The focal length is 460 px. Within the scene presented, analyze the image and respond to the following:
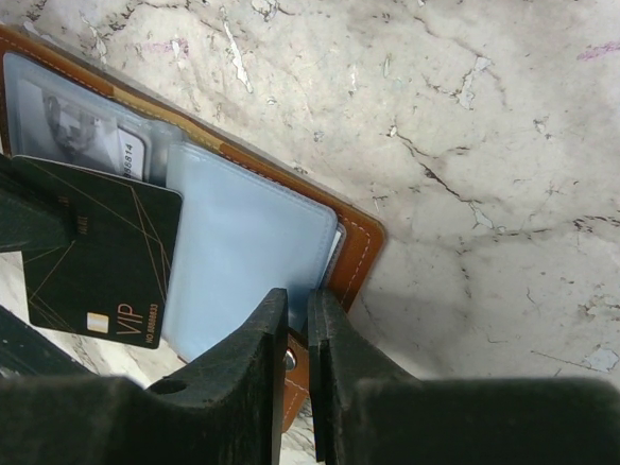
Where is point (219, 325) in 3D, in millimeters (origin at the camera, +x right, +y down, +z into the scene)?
(-34, 35, 174)

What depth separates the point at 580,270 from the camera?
0.366 feet

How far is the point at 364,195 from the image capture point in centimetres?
13.2

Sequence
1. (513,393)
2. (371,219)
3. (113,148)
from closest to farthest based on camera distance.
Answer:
(513,393) < (371,219) < (113,148)

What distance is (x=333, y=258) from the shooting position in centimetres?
14.0

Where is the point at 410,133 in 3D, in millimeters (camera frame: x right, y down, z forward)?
(26, -26, 118)

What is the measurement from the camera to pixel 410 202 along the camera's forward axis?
12.6 centimetres

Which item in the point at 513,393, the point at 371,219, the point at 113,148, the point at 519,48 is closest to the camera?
the point at 513,393

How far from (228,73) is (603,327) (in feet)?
0.406

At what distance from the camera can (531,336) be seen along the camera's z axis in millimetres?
124

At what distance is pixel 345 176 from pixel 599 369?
86 mm

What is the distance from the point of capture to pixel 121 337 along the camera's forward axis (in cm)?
19.4

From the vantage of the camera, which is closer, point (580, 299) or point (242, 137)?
point (580, 299)

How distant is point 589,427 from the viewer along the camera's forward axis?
3.1cm

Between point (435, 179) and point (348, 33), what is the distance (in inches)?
1.70

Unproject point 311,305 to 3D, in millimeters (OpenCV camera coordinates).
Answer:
(1, 20, 130)

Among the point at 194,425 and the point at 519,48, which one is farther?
the point at 519,48

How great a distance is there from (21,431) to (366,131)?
0.107 metres

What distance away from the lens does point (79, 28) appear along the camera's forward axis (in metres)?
0.158

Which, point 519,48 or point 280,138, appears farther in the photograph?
point 280,138

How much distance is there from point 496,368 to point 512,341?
12mm

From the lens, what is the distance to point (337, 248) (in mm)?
138
